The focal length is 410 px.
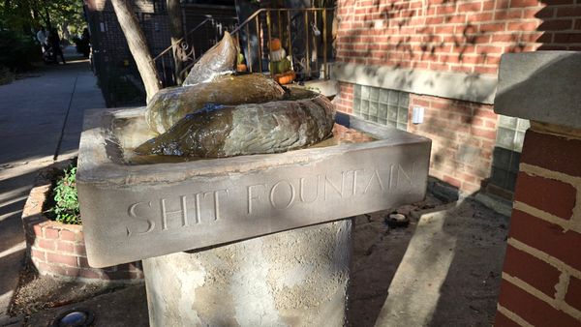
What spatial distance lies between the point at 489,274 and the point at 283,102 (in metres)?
2.02

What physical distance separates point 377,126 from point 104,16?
16.3 metres

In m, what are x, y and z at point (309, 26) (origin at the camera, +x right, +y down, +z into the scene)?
(0.39, -2.80, 8.48)

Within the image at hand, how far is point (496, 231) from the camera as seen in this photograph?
344cm

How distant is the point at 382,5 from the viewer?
4.98 m

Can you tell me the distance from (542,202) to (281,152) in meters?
1.03

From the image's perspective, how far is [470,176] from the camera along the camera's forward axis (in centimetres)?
412

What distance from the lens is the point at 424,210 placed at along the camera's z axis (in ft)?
13.7

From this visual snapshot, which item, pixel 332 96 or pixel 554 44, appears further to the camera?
pixel 332 96

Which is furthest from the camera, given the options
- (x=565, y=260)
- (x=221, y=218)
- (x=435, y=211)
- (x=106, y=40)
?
(x=106, y=40)

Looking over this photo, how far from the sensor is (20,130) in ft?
26.3

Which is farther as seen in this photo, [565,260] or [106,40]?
[106,40]

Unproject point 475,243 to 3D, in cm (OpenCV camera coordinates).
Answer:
(147, 63, 329)

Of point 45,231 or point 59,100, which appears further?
point 59,100

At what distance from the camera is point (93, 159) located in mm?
1629

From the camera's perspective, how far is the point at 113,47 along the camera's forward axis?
55.9 feet

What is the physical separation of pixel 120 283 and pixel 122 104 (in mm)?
8101

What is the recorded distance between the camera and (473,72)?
388 cm

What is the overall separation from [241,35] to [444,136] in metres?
6.80

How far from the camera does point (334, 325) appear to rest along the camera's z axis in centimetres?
213

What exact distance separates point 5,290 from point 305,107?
2.70 m

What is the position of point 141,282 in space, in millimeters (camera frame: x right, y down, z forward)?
(-1158, 924, 3230)

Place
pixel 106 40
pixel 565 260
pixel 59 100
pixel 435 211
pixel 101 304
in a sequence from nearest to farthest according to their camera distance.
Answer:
pixel 565 260 → pixel 101 304 → pixel 435 211 → pixel 59 100 → pixel 106 40
